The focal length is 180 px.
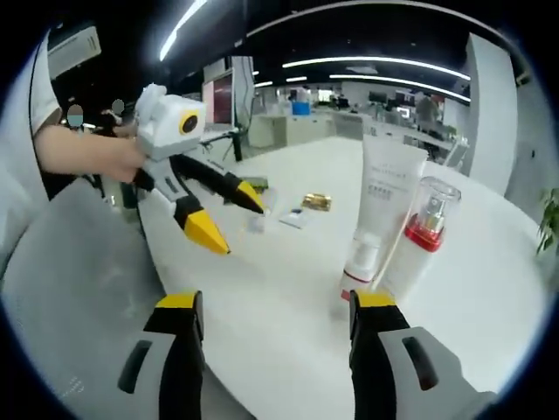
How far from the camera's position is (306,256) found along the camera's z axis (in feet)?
0.92

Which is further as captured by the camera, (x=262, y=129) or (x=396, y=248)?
(x=262, y=129)

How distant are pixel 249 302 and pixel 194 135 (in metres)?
0.22

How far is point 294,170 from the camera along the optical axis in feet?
1.99

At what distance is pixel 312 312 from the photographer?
0.653 ft

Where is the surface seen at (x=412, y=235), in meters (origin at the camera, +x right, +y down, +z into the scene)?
(0.113, 0.020, 0.122)

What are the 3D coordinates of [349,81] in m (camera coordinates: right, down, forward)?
(2.074, -3.654, 3.988)

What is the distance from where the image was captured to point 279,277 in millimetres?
250

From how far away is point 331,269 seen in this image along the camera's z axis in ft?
0.84

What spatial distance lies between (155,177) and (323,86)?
18.443 ft

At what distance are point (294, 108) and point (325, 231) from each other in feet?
10.01

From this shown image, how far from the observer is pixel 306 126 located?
2.59m

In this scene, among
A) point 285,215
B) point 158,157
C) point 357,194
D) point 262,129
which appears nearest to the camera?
point 158,157

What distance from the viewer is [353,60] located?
350.2cm

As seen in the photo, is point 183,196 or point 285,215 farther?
point 285,215

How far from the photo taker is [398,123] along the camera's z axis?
3015mm

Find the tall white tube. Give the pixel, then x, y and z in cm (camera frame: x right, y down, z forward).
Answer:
(384, 201), at (9.8, -0.9, 14.8)

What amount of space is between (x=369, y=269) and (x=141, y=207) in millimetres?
588
